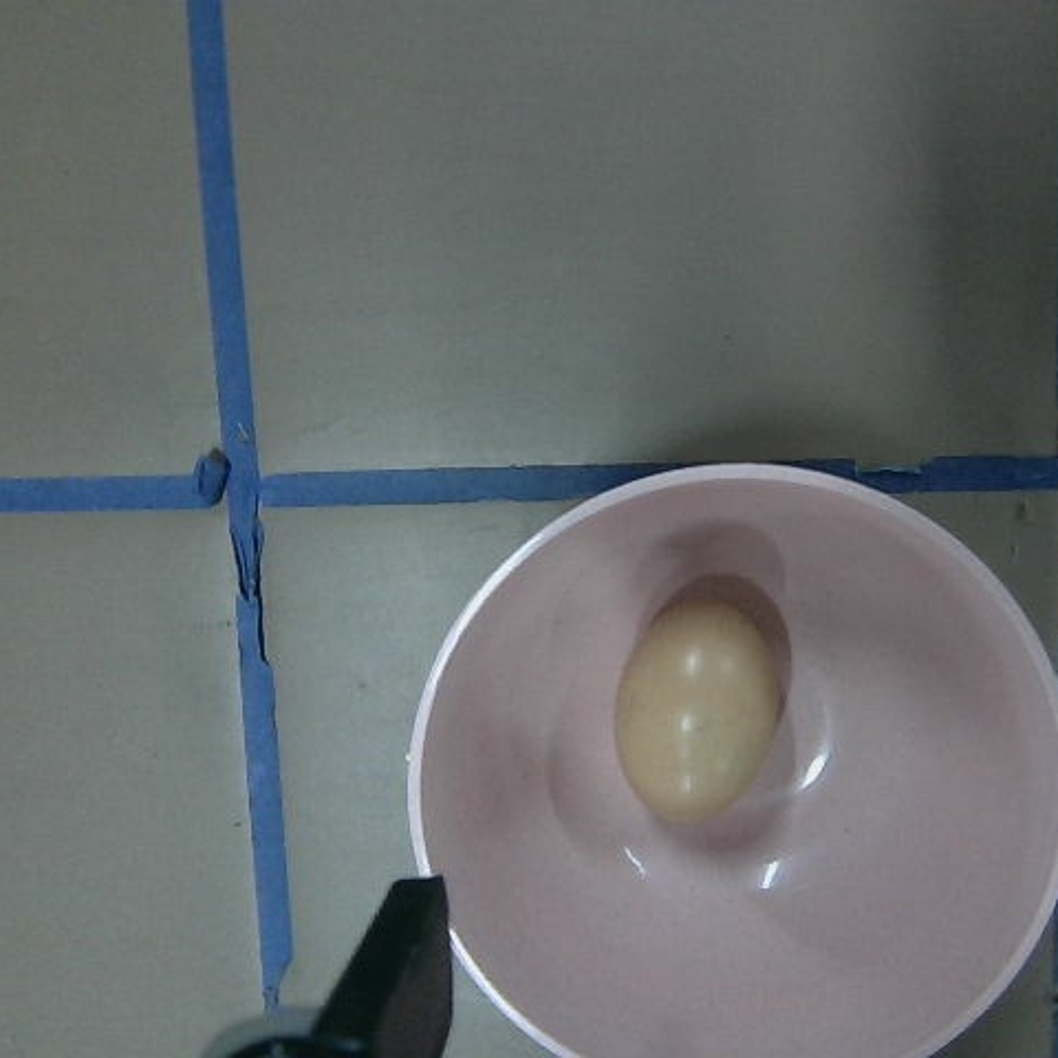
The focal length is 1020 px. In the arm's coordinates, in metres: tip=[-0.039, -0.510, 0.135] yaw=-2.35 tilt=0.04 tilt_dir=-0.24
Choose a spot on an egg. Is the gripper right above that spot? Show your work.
Egg: at (699, 688)
Spot straight below the gripper: (734, 730)
Gap right in the image ≈ -0.009 m
Gap up in the image ≈ 0.011 m
Image right, in the arm's axes = (cos(yaw), sin(yaw)) = (cos(-2.35), sin(-2.35)) = (-0.703, -0.711)
Image up, in the arm's axes = (-sin(yaw), cos(yaw)) = (0.711, -0.703)
Move = gap right × image right + gap up × image up = -0.009 × (-0.703, -0.711) + 0.011 × (0.711, -0.703) = (0.014, -0.001) m
New position = tip + move = (-0.039, -0.510) + (0.014, -0.001) = (-0.025, -0.511) m
Length of the move = √(0.014² + (-0.001)²) = 0.014 m
Lined up (within 0.02 m)? 0.014 < 0.02, so yes
